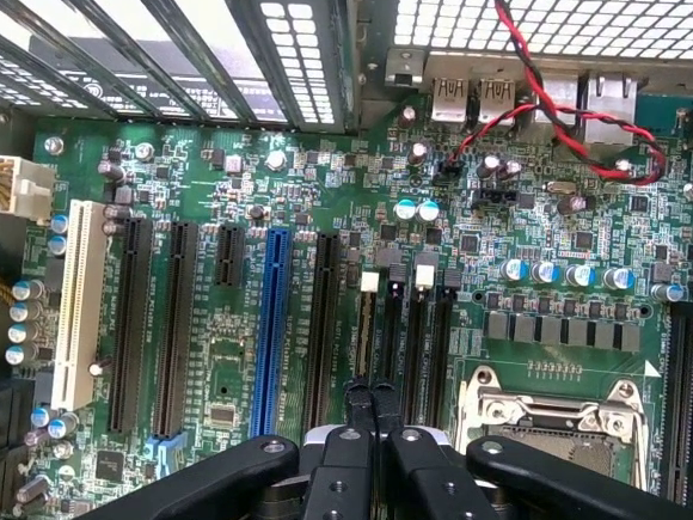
1. How far off is the spot at pixel 553,288 from whoever took this picture?
Depth: 0.194 m.
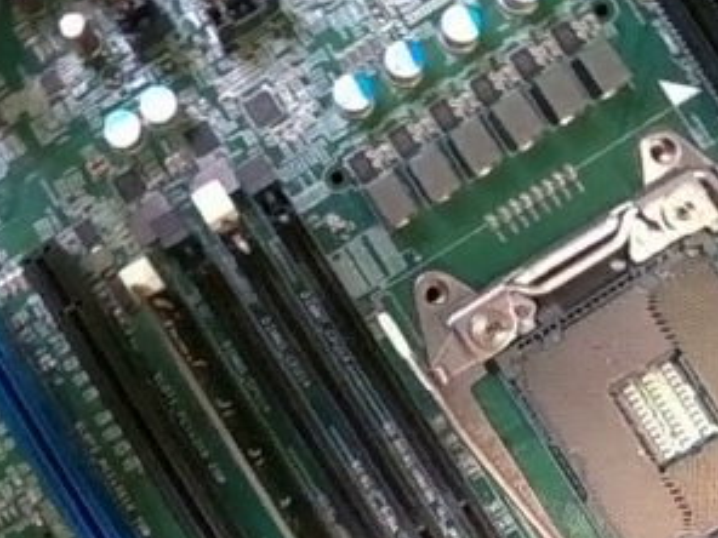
2. How far off is the spot at pixel 670,367 from whoever took this picture?
Depth: 0.208 m.
